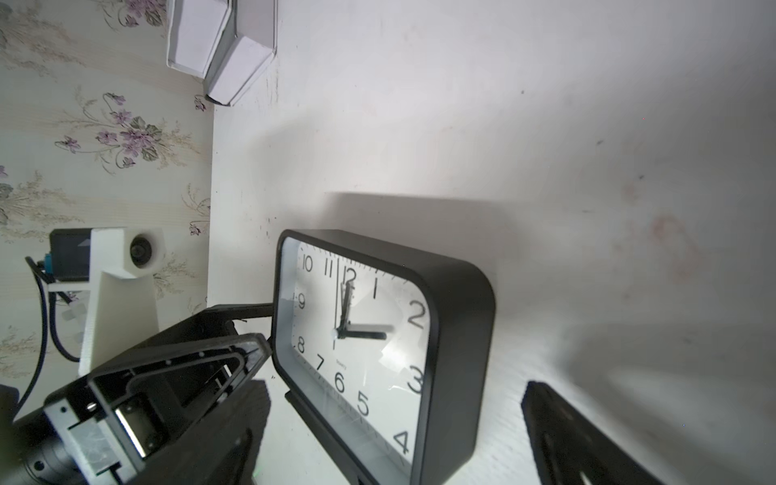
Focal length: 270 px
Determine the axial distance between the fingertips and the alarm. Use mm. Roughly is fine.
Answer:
39 millimetres
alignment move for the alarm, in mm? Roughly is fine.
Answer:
left 3 millimetres; up 2 millimetres
